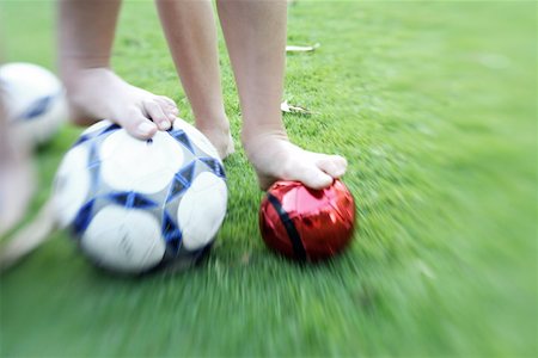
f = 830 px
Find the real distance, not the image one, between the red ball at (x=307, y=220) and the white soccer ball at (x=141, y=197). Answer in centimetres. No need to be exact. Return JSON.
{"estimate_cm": 21}
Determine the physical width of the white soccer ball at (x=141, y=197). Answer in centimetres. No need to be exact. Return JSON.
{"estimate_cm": 22}
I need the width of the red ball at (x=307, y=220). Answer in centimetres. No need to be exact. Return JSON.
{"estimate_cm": 12}
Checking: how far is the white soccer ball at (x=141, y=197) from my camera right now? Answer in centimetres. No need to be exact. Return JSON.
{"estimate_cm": 102}
